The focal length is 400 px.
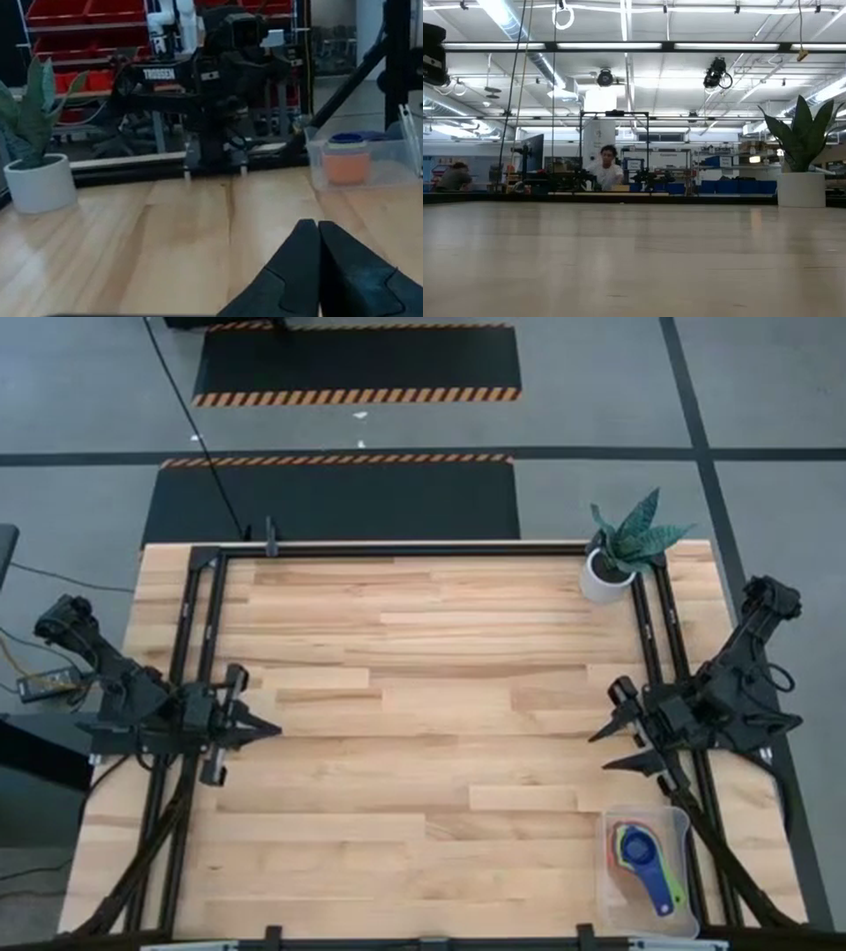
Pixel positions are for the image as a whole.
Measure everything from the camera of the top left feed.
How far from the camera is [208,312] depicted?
39.3cm

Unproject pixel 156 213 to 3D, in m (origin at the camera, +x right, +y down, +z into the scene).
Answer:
(-0.083, 0.087, 0.643)

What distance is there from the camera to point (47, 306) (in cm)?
44.5

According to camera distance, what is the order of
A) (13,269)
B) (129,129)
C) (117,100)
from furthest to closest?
(129,129), (117,100), (13,269)

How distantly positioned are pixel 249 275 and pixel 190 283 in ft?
0.214

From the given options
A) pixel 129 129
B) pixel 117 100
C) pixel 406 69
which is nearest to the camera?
pixel 406 69

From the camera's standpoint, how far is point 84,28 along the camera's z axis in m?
3.765

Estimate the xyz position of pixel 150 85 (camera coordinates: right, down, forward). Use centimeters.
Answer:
(-11.7, -14.6, 84.9)

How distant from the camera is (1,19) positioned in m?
3.918

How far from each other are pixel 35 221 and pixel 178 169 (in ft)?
0.836

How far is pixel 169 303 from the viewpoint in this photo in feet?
1.373

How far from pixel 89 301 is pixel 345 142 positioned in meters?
0.445

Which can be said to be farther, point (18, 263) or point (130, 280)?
point (18, 263)

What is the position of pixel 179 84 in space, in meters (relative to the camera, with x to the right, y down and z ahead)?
(-0.058, -0.143, 0.807)

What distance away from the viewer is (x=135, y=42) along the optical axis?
3.792 m

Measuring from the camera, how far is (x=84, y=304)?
0.439 metres

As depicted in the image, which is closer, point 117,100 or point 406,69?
point 406,69

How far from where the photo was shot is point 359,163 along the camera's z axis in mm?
629

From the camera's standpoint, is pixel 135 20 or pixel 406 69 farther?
pixel 135 20

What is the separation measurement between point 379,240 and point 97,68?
3.622 meters

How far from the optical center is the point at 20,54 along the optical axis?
3.941 metres

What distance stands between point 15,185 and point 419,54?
74.7 cm

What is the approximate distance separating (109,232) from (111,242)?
34mm
